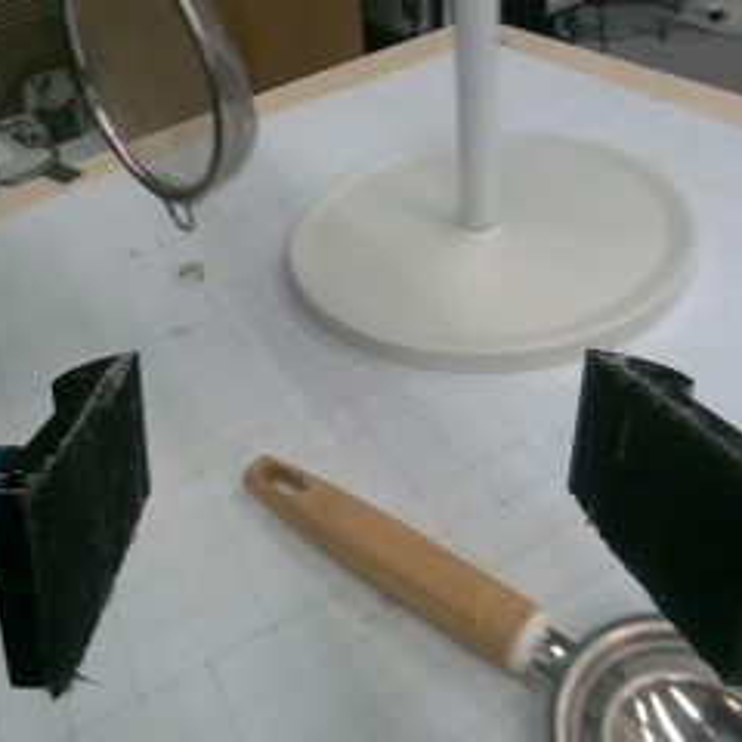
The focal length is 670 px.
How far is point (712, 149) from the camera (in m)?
0.390
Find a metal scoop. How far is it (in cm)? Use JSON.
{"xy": [638, 690], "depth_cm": 18.1}
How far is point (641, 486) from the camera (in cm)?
8.8
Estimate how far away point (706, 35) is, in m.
2.032
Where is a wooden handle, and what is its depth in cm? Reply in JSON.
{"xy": [446, 592], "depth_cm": 20.4}
